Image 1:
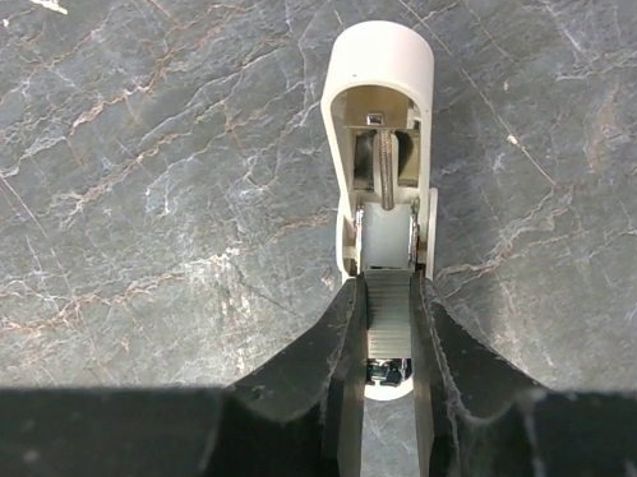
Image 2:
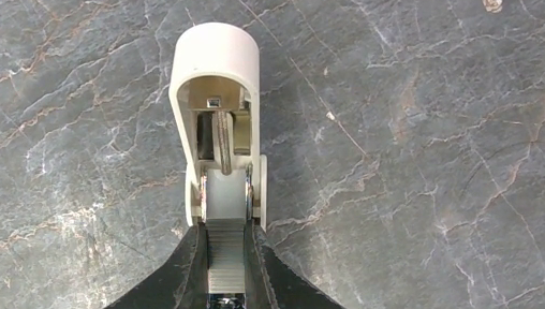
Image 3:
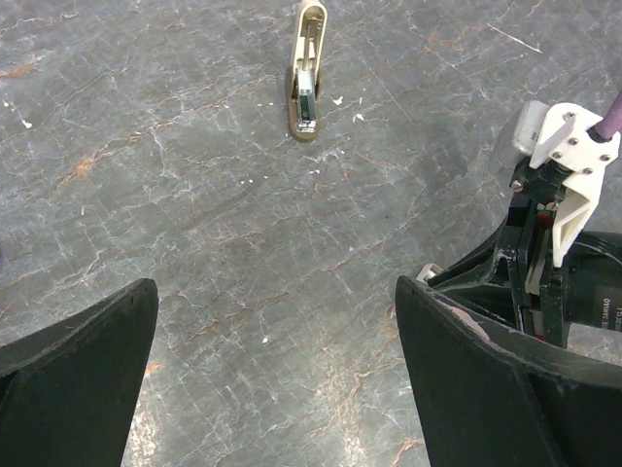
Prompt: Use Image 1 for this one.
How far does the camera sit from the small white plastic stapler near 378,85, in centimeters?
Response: 11.4 cm

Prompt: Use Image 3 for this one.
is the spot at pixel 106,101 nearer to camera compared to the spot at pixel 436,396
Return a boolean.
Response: False

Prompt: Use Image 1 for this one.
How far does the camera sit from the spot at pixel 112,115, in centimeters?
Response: 18.9 cm

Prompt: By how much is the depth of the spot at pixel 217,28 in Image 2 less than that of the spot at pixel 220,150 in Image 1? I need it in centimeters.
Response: 6.7 cm

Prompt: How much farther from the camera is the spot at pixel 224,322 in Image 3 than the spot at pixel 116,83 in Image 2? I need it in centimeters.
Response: 14.8 cm

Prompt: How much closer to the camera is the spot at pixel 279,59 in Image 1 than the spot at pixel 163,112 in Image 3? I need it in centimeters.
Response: 17.5 cm

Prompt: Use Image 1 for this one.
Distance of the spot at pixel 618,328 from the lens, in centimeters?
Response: 16.0 cm

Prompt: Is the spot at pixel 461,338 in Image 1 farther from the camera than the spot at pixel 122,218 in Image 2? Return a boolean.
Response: False

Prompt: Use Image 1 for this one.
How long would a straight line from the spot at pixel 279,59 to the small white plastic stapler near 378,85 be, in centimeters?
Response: 7.0 cm

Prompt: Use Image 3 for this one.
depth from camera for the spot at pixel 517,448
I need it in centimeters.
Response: 7.7 cm

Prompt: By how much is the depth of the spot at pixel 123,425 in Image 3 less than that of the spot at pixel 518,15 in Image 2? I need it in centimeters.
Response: 6.7 cm

